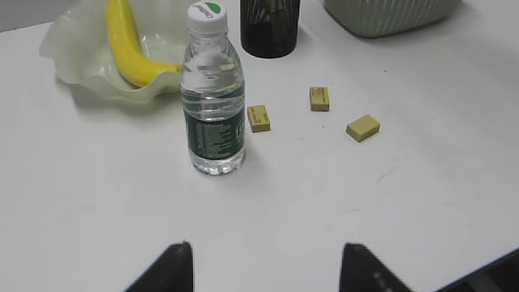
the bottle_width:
2 in.
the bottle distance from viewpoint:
15 in.
